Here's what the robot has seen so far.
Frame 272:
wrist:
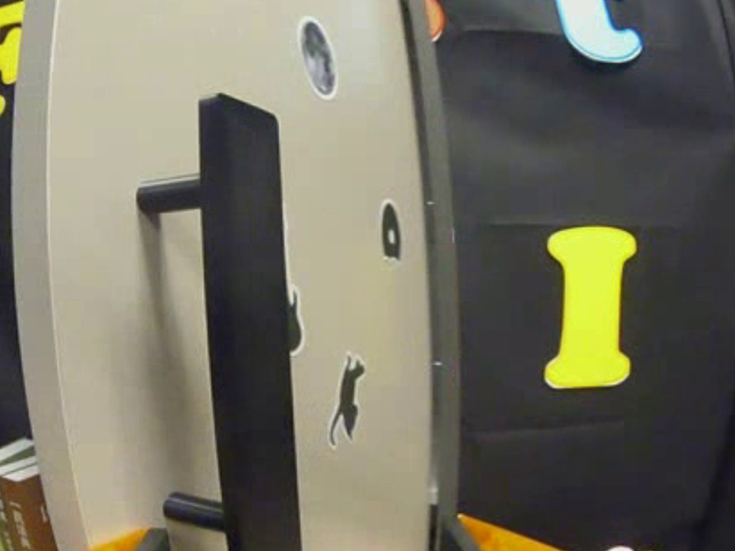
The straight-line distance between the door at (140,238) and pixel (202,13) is 4 inches.
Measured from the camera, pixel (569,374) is 36 inches away.
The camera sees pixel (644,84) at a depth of 35 inches.
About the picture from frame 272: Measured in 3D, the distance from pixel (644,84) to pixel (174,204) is 39 inches.
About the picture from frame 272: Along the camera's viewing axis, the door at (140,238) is 6 inches out.
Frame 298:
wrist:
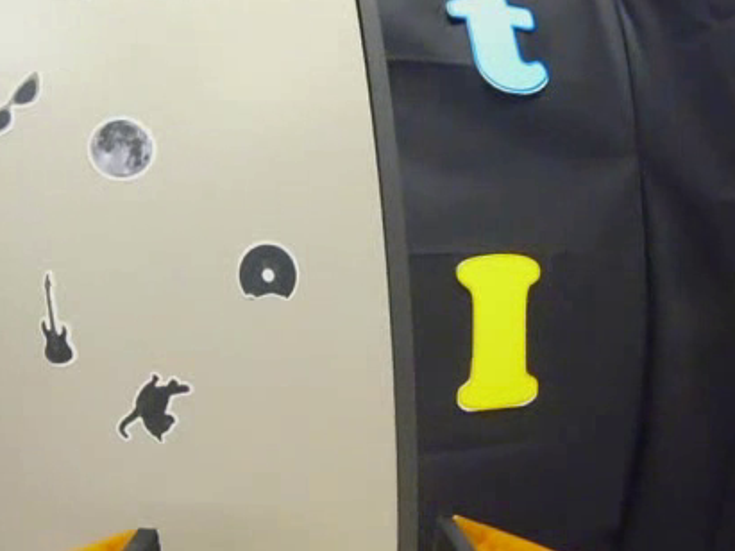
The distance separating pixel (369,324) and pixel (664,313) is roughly 32 inches.
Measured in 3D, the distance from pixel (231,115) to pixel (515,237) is 28 inches.
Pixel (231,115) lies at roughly 14 inches from the camera.
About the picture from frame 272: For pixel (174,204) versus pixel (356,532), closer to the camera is pixel (174,204).
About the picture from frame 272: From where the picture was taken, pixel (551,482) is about 36 inches away.
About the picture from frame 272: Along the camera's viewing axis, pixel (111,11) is 6 inches out.
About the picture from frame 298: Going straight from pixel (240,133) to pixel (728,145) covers 34 inches.
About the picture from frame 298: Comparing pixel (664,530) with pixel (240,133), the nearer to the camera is pixel (240,133).
